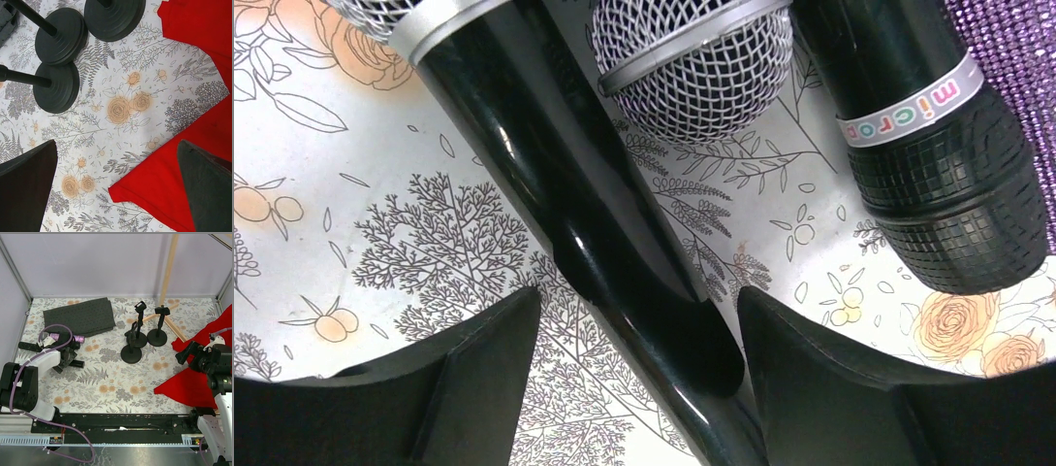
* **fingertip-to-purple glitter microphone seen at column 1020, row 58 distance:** 13.1 cm
